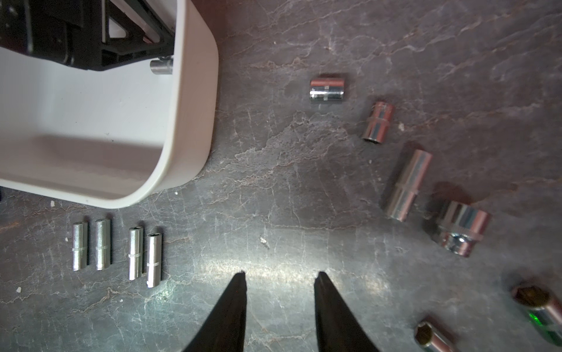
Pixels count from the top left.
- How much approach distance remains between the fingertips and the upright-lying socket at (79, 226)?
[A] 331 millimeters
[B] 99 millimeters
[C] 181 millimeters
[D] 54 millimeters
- B
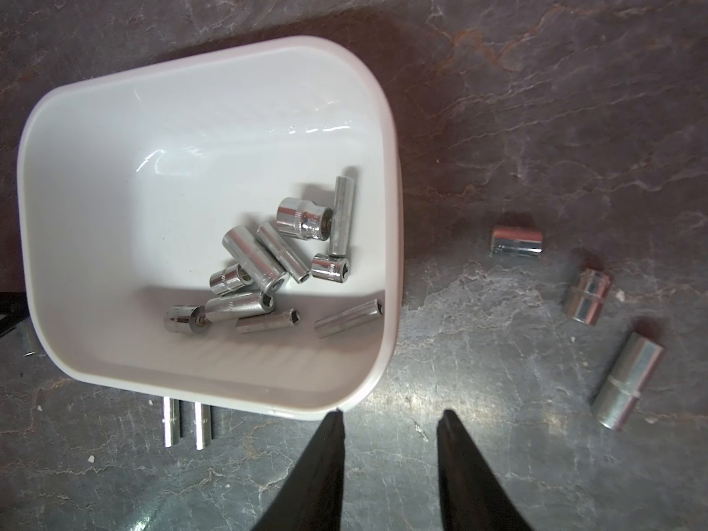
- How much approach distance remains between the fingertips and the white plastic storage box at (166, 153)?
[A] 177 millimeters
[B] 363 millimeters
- A
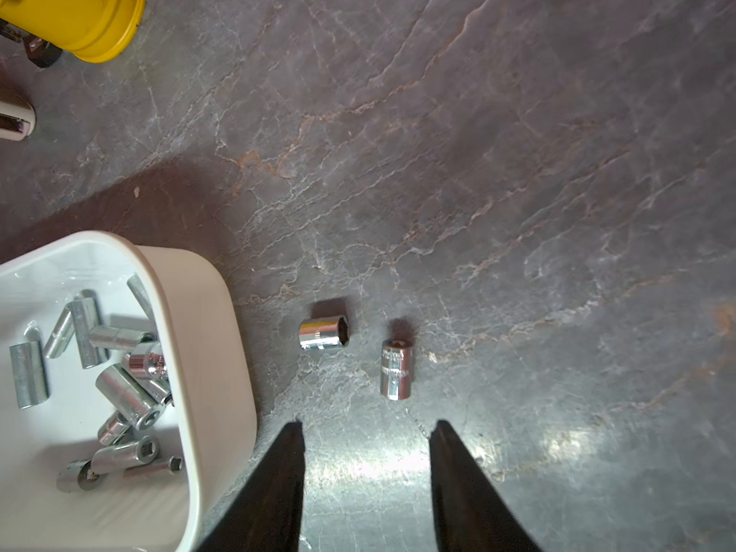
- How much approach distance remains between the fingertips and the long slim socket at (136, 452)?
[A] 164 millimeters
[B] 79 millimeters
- B
